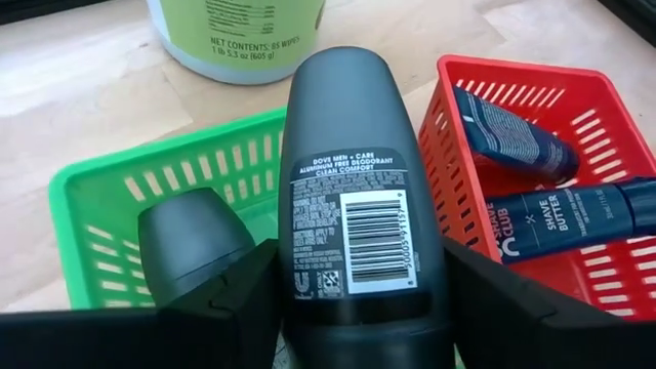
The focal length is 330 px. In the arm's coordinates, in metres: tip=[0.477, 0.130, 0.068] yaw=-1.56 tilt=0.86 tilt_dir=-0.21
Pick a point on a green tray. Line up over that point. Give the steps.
Green tray: pixel (93, 195)
Where the gripper would land: (361, 245)
Offset right in the picture ≈ -0.092 m
Offset up in the picture ≈ 0.019 m
Picture right, in the arm's axes = (cos(yaw), sin(yaw)) = (cos(-1.56), sin(-1.56)) = (0.011, -1.000)
Picture up, in the arm's axes = (-sin(yaw), cos(yaw)) = (1.000, 0.011)
Move = offset right * picture right + offset up * picture up = -0.092 * (0.011, -1.000) + 0.019 * (1.000, 0.011) = (0.018, 0.092) m
New position = tip + move = (0.477, 0.130) + (0.018, 0.092) = (0.495, 0.222) m
Distance to move = sqrt(0.018^2 + 0.092^2) = 0.094 m
Lined up before the move (within 0.02 m)? 0.094 >= 0.02, so no
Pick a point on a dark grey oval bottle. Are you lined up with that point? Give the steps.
Dark grey oval bottle: pixel (359, 195)
Where the gripper would land: (361, 245)
Offset right in the picture ≈ -0.010 m
Offset up in the picture ≈ 0.003 m
Picture right, in the arm's axes = (cos(yaw), sin(yaw)) = (cos(-1.56), sin(-1.56)) = (0.011, -1.000)
Picture up, in the arm's axes = (-sin(yaw), cos(yaw)) = (1.000, 0.011)
Move = offset right * picture right + offset up * picture up = -0.010 * (0.011, -1.000) + 0.003 * (1.000, 0.011) = (0.003, 0.010) m
New position = tip + move = (0.477, 0.130) + (0.003, 0.010) = (0.480, 0.140) m
Distance to move = sqrt(0.003^2 + 0.010^2) = 0.010 m
Lined up (within 0.02 m)? 0.010 < 0.02, so yes
